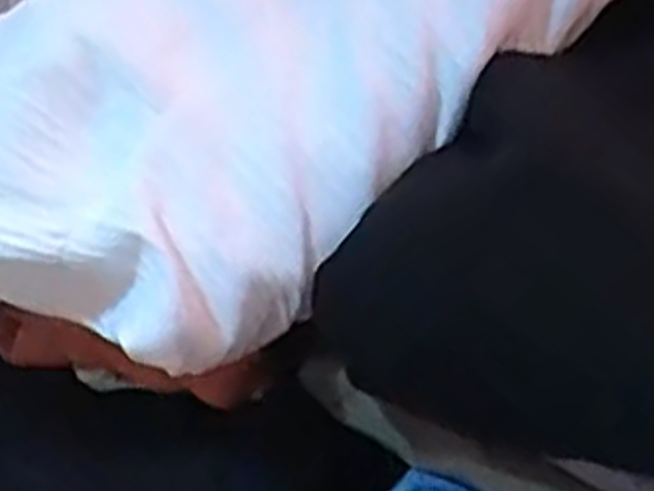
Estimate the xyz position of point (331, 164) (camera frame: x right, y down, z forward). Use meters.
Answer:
(0.002, -0.029, 0.422)

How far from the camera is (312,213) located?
16.41 inches

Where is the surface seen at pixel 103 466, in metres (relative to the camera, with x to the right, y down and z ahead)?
(-0.100, 0.099, 0.523)

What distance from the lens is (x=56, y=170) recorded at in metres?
0.417

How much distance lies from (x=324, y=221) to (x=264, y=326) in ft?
0.139

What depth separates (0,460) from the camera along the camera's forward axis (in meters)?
0.545

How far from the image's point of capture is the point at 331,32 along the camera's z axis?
17.38 inches

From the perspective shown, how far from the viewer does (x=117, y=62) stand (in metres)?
0.429

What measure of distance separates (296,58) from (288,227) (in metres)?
0.066

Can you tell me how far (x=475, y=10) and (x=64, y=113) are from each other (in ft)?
0.516

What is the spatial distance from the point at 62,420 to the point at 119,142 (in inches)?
6.19

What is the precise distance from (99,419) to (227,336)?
130 millimetres

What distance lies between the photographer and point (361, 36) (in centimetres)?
44.2

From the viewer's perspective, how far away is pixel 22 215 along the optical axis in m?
0.404

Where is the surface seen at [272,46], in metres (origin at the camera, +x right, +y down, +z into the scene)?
(-0.020, -0.073, 0.435)

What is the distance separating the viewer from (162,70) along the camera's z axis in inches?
16.84

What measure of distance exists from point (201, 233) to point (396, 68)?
97mm

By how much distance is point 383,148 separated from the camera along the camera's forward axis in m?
0.428
